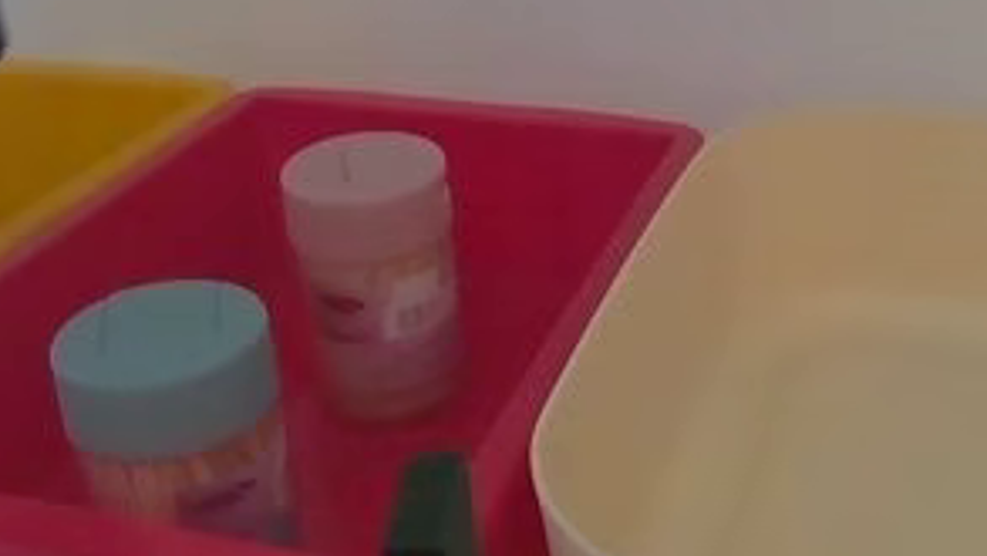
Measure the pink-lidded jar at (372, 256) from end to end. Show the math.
True size ≈ 9.1 cm
Edge pixels: (359, 133), (391, 421)
Size in pixels = √((391 − 359)² + (421 − 133)²) = 290 px
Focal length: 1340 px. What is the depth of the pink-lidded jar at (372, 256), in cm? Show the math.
Distance from the camera = focal length × true size ÷ size in pixels = 1340 × 9.1 ÷ 290 = 42.0 cm
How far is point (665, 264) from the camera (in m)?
0.393
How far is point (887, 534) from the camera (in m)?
0.379
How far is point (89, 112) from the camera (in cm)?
51.4
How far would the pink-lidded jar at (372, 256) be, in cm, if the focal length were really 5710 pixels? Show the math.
Distance from the camera = focal length × true size ÷ size in pixels = 5710 × 9.1 ÷ 290 = 179.2 cm
